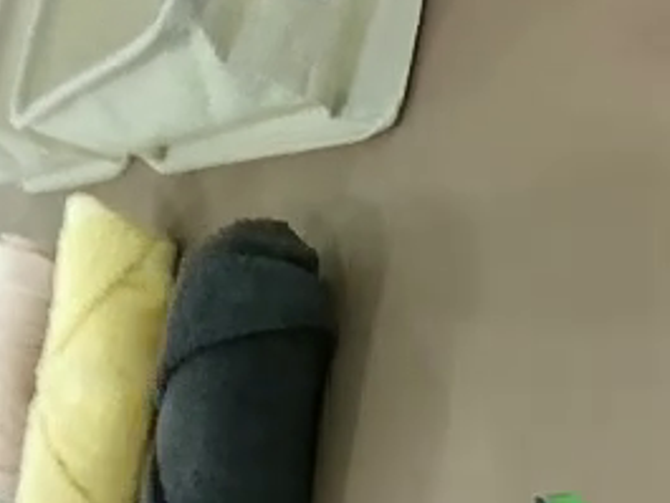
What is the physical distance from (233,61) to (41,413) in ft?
0.979

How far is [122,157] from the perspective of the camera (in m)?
0.712

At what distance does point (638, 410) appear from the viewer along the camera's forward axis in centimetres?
31.4

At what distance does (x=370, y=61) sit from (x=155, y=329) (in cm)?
23.2

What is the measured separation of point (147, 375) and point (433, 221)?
24.3cm

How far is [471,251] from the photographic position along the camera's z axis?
15.76 inches

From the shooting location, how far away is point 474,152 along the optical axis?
16.22 inches

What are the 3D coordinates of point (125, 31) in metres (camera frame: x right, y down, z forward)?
(-0.151, -0.160, 0.642)

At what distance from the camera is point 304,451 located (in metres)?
0.433

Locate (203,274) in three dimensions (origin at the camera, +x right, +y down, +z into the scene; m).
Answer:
(-0.062, 0.011, 0.428)

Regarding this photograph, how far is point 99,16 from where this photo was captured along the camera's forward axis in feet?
2.072

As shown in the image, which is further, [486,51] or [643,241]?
[486,51]

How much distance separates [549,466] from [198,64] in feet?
0.780

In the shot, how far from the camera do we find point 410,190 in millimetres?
440

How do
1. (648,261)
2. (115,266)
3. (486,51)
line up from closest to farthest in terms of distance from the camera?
(648,261)
(486,51)
(115,266)

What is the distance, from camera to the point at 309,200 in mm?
506

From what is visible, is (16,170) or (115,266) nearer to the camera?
(115,266)

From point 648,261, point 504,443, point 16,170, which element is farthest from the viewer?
point 16,170

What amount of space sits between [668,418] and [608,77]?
0.139 meters

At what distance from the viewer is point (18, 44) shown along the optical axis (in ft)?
2.095

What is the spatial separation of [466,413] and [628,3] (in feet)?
0.601

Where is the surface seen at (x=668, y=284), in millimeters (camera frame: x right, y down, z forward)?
(120, 11, 316)

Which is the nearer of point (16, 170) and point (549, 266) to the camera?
point (549, 266)
